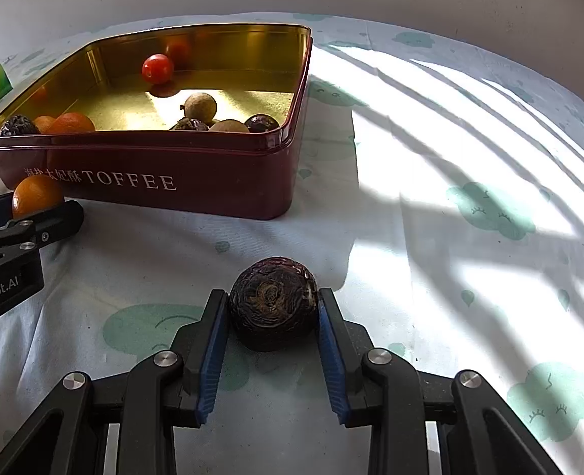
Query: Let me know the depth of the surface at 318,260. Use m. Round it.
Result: 0.14 metres
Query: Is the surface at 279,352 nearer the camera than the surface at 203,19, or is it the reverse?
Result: the surface at 279,352
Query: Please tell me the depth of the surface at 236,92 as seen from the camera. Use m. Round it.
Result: 0.24 metres
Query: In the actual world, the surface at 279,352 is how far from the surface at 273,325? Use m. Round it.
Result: 0.02 metres
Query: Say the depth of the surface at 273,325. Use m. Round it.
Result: 0.11 metres
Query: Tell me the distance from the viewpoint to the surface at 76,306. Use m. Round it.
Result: 0.12 metres
